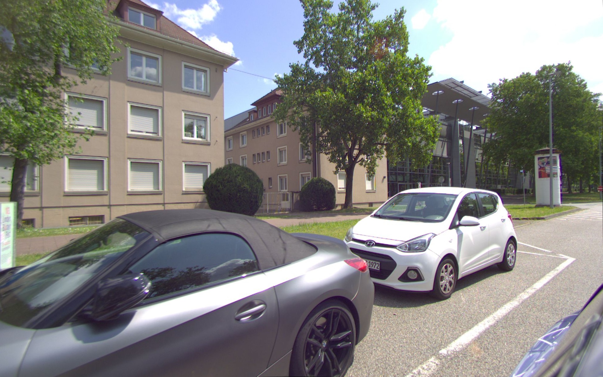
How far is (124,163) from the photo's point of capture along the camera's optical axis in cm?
2009

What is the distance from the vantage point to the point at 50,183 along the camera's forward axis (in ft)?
57.8

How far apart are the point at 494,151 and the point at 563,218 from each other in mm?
38123

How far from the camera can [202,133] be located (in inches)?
1090

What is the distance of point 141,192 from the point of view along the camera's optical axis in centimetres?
2072

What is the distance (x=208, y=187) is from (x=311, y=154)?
854cm

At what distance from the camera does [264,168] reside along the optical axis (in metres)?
36.8

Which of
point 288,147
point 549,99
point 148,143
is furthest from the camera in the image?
point 549,99

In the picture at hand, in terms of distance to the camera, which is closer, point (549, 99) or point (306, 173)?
point (306, 173)

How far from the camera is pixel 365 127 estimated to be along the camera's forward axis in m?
19.4

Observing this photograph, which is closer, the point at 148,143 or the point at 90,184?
the point at 90,184

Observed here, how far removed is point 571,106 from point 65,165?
188 feet

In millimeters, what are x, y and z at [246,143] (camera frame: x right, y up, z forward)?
(-6474, 5116, 39749)

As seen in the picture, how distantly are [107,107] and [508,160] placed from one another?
50.0 m

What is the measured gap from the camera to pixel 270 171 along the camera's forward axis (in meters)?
35.8

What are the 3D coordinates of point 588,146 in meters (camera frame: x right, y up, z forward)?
(36.07, 4.56, 38.70)

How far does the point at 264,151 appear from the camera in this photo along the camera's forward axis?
36.8 m

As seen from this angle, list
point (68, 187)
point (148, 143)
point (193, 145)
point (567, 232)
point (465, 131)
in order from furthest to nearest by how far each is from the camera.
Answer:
point (465, 131) > point (193, 145) > point (148, 143) > point (68, 187) > point (567, 232)

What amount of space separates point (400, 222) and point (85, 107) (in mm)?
21030

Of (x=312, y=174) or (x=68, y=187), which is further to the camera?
(x=312, y=174)

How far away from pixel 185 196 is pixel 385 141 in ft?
54.7

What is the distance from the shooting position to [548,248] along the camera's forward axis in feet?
24.9

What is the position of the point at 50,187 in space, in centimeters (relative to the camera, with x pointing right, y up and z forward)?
(-1395, -14, 1760)
